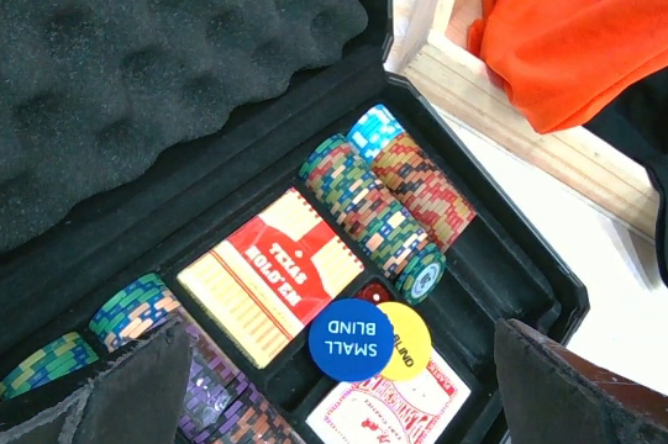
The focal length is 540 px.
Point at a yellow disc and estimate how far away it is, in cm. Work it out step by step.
Location: (414, 338)
Opposite edges: (403, 304), (407, 380)
Size in pixels = √((407 - 403)² + (380 - 304)²) = 76 px
Real size ≈ 4.6 cm
Depth = focal length × real size / size in pixels = 540 × 4.6 / 76 = 32.7 cm
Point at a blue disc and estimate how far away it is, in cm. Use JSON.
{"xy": [351, 339], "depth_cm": 30.0}
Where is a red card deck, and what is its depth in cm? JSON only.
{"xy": [272, 276], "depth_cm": 29.6}
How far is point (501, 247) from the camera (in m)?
0.375
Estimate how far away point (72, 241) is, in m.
0.225
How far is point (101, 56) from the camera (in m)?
0.223
